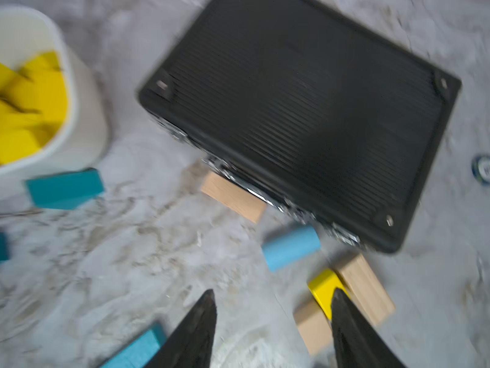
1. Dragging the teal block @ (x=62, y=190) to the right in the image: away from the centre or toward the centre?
Toward the centre.
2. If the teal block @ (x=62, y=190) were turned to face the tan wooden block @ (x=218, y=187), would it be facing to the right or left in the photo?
Right.
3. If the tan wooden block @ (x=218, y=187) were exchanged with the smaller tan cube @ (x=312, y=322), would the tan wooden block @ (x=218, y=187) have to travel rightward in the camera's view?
Yes.
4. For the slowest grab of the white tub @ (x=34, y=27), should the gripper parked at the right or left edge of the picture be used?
Right.
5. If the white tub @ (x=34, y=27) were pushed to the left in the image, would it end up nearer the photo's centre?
No.
